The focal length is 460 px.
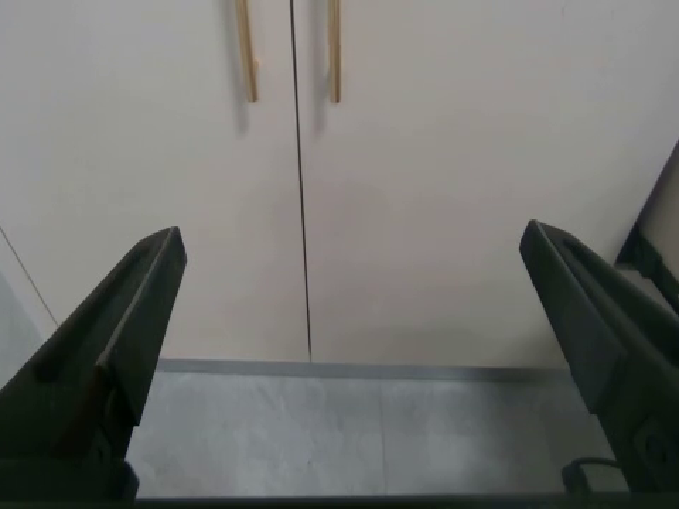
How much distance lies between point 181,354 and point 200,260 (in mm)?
231

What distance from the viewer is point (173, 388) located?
2.871 ft

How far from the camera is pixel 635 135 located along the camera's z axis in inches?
19.63

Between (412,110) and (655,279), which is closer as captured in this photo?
(412,110)

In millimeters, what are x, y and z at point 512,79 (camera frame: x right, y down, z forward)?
(169, -171, 457)

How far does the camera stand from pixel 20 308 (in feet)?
2.20

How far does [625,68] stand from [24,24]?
0.57m

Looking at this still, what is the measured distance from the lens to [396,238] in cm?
59.4

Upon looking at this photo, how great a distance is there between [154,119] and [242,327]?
1.162ft

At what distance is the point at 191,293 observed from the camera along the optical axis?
66.1 cm

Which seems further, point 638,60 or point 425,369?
point 425,369

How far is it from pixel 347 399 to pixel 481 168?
0.53m

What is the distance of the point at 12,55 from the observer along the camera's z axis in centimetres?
43.1

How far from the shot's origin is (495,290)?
0.66 m

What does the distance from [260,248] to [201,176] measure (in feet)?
0.41

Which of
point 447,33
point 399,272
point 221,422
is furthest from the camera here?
point 221,422

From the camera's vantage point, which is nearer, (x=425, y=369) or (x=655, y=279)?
(x=655, y=279)

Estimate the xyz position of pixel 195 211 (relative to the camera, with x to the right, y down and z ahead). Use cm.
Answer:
(-17.9, -5.4, 56.1)

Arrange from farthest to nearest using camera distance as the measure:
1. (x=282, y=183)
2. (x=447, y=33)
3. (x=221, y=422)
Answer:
(x=221, y=422), (x=282, y=183), (x=447, y=33)

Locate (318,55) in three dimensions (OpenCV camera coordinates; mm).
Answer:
(-21, -190, 439)

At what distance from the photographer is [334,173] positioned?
528 millimetres

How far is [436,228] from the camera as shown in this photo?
1.915ft

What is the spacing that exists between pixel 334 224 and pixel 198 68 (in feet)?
0.77
